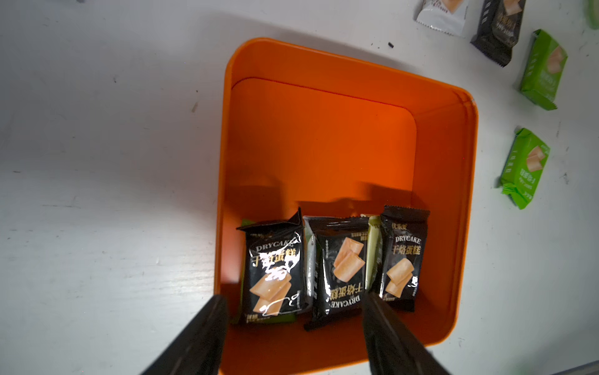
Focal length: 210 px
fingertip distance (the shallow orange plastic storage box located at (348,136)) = 14.1cm
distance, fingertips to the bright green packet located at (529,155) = 32.8cm
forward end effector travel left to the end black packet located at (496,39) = 20.1cm
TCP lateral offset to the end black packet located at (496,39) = 21.3cm right
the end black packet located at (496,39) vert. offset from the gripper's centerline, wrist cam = 11.5cm up
